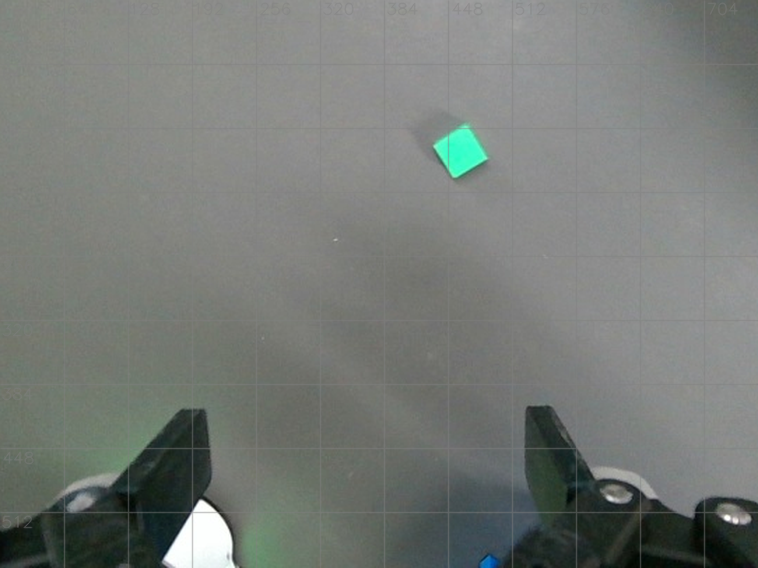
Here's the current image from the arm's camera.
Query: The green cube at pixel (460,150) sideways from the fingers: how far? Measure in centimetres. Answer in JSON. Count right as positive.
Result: {"right_cm": 6.4}
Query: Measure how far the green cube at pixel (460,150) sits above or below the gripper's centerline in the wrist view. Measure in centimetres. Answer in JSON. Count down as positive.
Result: {"down_cm": -11.4}
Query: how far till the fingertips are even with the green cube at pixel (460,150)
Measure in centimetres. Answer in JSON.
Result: {"answer_cm": 36.1}
